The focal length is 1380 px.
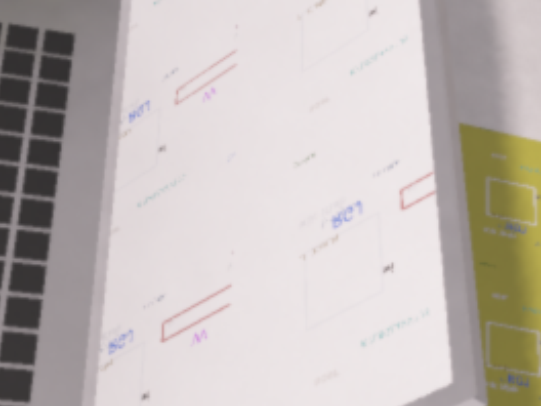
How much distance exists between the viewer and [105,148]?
0.72 m

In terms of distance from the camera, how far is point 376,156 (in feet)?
1.83

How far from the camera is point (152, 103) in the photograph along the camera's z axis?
0.71 meters

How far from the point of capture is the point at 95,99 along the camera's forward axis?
2.424ft

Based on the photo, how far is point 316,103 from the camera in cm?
60.4
